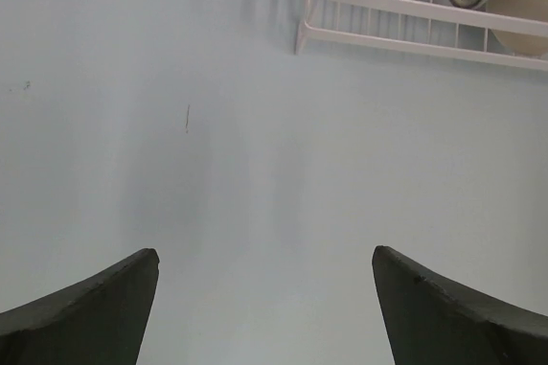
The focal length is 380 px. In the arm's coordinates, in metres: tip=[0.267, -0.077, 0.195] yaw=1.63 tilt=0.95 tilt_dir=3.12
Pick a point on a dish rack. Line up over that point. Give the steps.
Dish rack: at (417, 31)
Where the gripper would land: (244, 244)
Error right in the picture ≈ 0.165 m
Error up in the picture ≈ 0.202 m
Picture right, in the arm's axes = (cos(yaw), sin(yaw)) = (cos(1.63), sin(1.63)) = (-0.059, 0.998)
Picture up, in the arm's axes = (-sin(yaw), cos(yaw)) = (-0.998, -0.059)
Move = error right × picture right + error up × picture up = 0.165 × (-0.059, 0.998) + 0.202 × (-0.998, -0.059) = (-0.211, 0.153) m
Goal = tip + move = (0.267, -0.077) + (-0.211, 0.153) = (0.056, 0.076) m
Length of the move = √((-0.211)² + 0.153²) = 0.261 m
Lined up already (within 0.02 m)? 0.261 ≥ 0.02, so no
